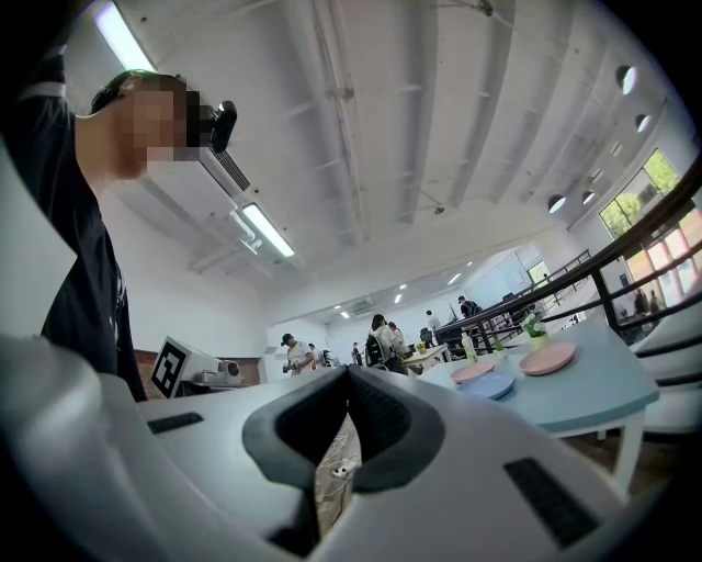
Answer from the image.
Between the point at <307, 243> and the point at <236, 346>, the more distant from the lens is the point at <307, 243>.
The distance separating the point at <298, 283> and the point at <443, 231> is roughly 12.3 ft.
The range from the camera to the point at <443, 231> is 12.1 ft.
Looking through the camera, the point at <298, 283> is about 12.3 ft away.
